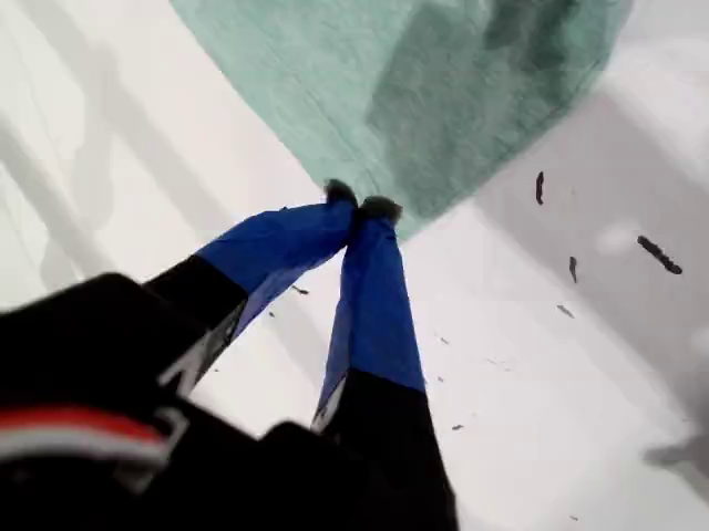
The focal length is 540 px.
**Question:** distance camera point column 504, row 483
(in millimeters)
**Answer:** approx. 246 mm

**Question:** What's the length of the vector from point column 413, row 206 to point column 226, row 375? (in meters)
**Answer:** approx. 0.187 m

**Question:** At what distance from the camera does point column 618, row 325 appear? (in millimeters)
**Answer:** approx. 192 mm

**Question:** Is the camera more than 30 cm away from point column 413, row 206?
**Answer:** no

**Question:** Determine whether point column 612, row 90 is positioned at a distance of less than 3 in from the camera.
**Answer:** no

